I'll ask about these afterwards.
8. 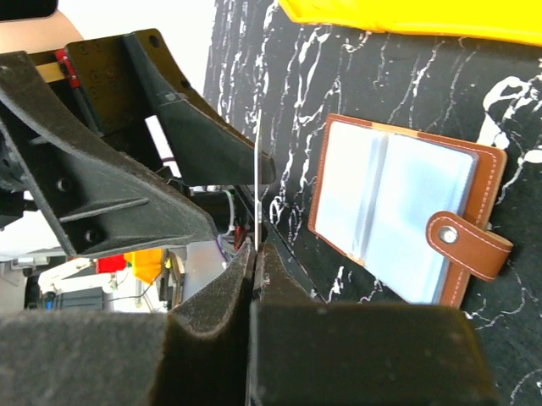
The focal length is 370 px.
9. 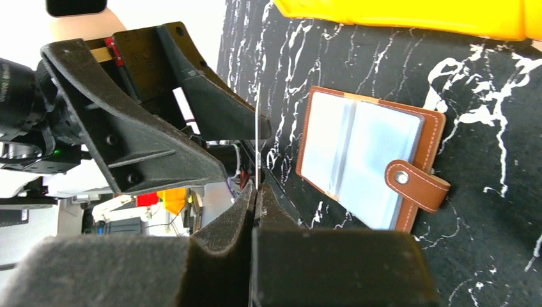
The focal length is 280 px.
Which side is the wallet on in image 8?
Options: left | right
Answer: right
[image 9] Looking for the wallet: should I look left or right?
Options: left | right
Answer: right
